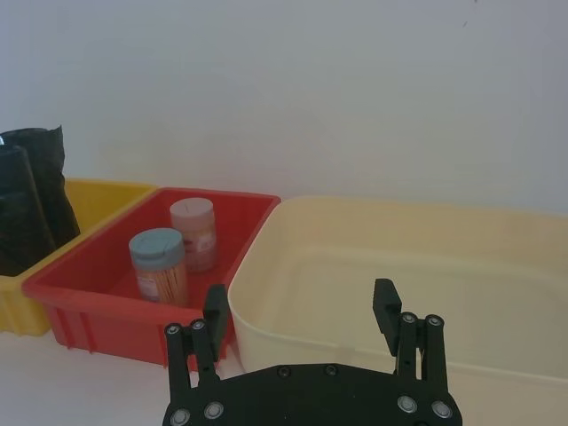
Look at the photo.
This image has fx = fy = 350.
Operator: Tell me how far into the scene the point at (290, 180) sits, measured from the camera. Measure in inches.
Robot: That's 21.4 in.
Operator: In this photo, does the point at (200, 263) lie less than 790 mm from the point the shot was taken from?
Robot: yes
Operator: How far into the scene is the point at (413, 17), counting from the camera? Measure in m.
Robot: The point at (413, 17) sits about 0.425 m away.
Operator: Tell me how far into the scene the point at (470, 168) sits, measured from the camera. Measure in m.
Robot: Roughly 0.483 m from the viewpoint.
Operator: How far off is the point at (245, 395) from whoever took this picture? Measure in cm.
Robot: 10.4 cm.
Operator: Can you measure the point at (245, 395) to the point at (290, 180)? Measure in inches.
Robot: About 17.8 in.
